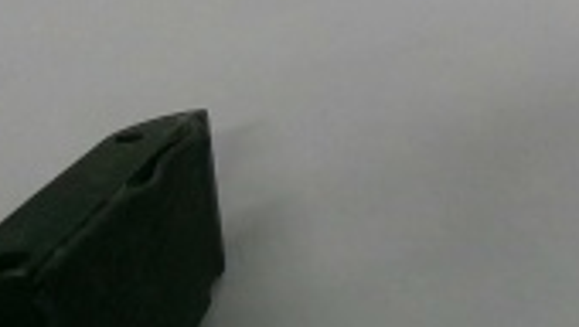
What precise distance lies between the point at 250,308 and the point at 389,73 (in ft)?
0.17

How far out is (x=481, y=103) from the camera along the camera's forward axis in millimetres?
141

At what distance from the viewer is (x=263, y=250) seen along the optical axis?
0.448ft

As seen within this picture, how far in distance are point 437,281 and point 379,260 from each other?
1.1 cm

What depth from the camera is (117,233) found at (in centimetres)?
8.8

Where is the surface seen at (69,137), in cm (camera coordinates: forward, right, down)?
(15.1, -4.0, -0.5)

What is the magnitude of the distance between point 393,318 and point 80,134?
0.226 ft

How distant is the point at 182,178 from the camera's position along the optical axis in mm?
100

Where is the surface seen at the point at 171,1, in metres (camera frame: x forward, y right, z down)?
(0.162, -0.024, -0.034)

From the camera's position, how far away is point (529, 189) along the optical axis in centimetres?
13.3

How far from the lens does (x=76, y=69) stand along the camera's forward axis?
15.7 cm

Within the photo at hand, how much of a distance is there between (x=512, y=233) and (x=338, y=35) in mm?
53

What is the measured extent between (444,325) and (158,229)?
0.180 ft

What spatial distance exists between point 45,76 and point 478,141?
0.281 ft

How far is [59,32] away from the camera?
6.37 inches

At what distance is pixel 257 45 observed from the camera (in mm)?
154

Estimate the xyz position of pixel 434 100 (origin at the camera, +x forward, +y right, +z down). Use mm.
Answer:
(142, 28, -12)

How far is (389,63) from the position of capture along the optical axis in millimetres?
147
